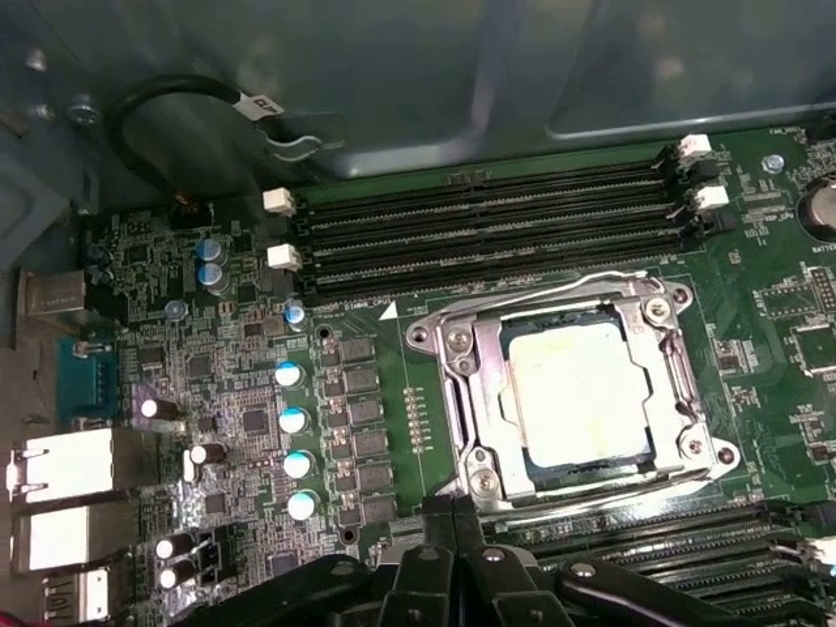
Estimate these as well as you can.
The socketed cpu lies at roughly 0.167 m from the camera.
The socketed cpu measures 0.044 m across.
